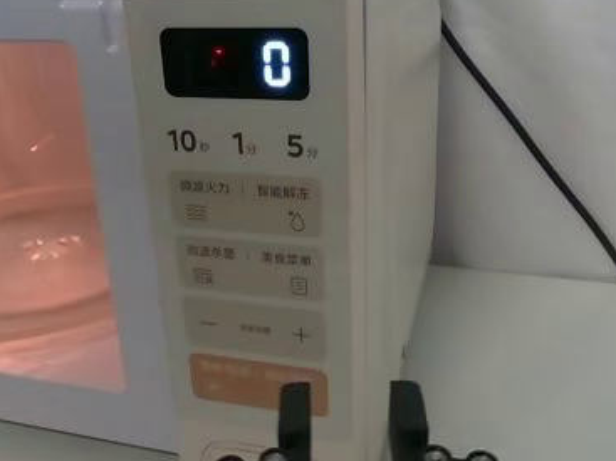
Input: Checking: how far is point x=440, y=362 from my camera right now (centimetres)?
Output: 43.8 cm.
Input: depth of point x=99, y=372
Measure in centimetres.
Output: 34.9 cm.
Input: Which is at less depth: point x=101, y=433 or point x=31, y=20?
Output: Point x=31, y=20.
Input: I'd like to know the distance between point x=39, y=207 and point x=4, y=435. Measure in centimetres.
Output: 22.9 cm.
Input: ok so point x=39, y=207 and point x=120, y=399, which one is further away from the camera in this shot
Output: Point x=39, y=207.
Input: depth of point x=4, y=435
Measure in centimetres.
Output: 38.7 cm.
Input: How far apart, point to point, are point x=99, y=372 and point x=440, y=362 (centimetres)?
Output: 21.4 cm.
